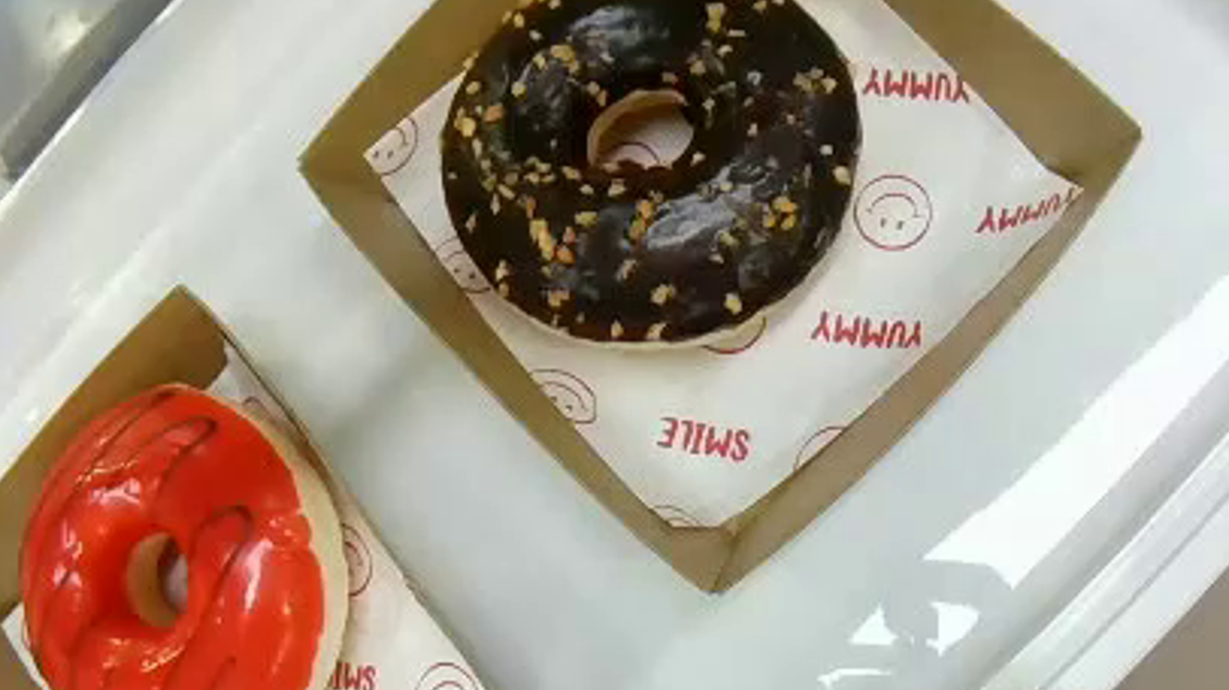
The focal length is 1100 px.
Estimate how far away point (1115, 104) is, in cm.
23.4
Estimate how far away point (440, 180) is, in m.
0.268
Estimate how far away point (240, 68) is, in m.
0.291
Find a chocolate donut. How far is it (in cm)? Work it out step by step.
Location: (667, 252)
Edge pixels: (443, 151), (855, 151)
Size in pixels = 855 − 443 = 412 px
Actual size ≈ 9.1 cm
Depth = focal length × actual size ÷ size in pixels = 1100 × 9.1 ÷ 412 = 24.3 cm
